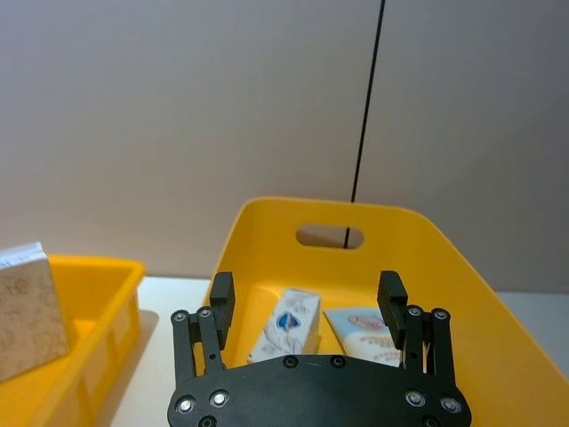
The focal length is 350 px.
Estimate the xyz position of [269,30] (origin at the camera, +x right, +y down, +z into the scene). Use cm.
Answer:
(-1.6, -17.7, 33.7)

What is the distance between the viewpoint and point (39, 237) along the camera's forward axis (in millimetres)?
421

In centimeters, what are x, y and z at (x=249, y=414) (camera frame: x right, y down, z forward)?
(-1.1, 6.1, 10.6)

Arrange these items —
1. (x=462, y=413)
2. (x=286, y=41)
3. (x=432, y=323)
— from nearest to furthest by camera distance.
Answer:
(x=462, y=413), (x=432, y=323), (x=286, y=41)

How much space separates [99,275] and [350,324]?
257 mm

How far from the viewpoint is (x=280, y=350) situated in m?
0.271

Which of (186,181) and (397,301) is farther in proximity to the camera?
(186,181)

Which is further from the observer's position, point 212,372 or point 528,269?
point 528,269

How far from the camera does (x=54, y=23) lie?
1.075 feet

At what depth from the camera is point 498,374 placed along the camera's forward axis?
0.240m

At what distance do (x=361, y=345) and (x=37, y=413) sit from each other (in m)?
0.252

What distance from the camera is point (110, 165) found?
38.5 cm

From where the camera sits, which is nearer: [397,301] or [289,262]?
[397,301]

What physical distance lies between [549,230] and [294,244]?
322mm

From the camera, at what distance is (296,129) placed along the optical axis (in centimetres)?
37.6

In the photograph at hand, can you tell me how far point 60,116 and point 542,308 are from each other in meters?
0.618

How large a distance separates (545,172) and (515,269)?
13.6cm

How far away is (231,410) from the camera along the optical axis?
107 mm

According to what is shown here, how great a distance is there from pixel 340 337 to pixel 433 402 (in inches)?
10.18

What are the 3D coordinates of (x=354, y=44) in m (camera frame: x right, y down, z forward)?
(0.067, -0.167, 0.343)

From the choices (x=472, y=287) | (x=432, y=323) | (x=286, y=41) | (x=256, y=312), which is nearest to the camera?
(x=432, y=323)

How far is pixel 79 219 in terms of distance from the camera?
411mm

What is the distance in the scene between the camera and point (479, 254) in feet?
1.471
